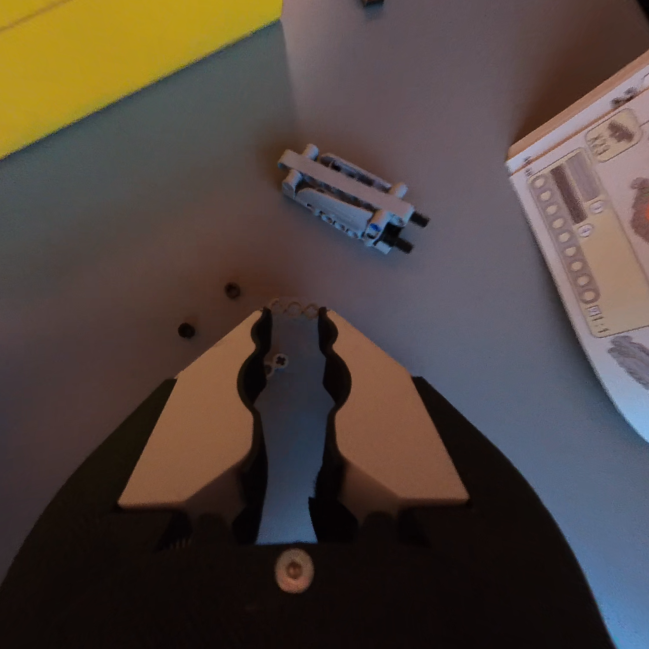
**Looking at this photo, what's the depth of the pale perforated beam at 294,309 (centimeters)? Reply in plain English.**
Relative to the camera, the pale perforated beam at 294,309 sits at a depth of 16.3 cm.

**So is the open instruction booklet at 606,244 further from the camera than 12 cm, would you say? Yes or no?**
yes

**Measure how far the spot at pixel 166,374 and the open instruction booklet at 606,244 are from each other. Answer in centimeters. Reply in plain English.**
The 3D distance between the spot at pixel 166,374 and the open instruction booklet at 606,244 comes to 21.9 cm.

**What's the depth to the light grey brick assembly at 345,199 (centimeters)? Reply in plain English.**
The distance between the camera and the light grey brick assembly at 345,199 comes out to 16.7 cm.

**Can you tell if the spot at pixel 105,299 is more than 30 cm away from the camera? Yes or no?**
no

**What's the range from the camera to the spot at pixel 278,347 (centimeters)? Reply in plain English.**
The z-distance from the camera to the spot at pixel 278,347 is 16.7 cm.

